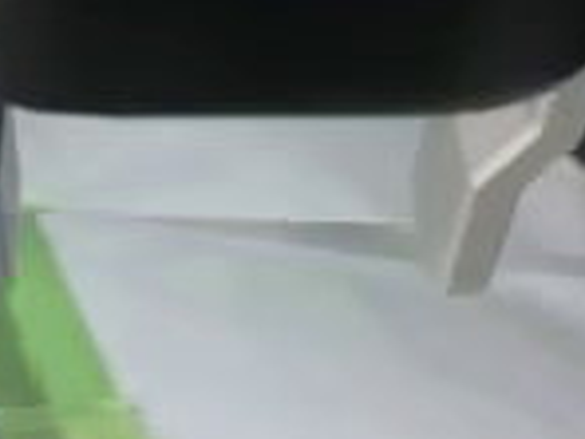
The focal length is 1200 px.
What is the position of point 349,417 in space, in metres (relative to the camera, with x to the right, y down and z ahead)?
(0.022, 0.076, 0.467)

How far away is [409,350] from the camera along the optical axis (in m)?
0.524

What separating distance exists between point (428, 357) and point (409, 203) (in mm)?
131

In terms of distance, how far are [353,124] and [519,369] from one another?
0.211 meters

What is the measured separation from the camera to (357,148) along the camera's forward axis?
0.680m

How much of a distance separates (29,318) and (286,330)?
0.369 ft

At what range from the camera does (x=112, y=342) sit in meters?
0.451

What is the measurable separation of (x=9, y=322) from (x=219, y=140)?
0.219 meters

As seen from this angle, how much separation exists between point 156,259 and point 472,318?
15.7 cm

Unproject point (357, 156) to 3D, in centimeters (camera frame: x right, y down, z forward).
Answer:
(3.5, -3.5, 66.9)

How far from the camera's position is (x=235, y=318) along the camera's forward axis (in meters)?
0.495

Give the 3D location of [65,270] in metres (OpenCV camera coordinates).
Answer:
(-0.091, 0.021, 0.476)

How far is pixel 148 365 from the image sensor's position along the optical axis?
447 mm

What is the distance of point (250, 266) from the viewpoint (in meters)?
0.534

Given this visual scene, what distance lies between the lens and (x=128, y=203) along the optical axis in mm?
538

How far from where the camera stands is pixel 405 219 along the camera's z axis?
0.637m

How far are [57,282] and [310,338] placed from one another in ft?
0.356

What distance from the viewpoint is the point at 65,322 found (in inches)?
17.69
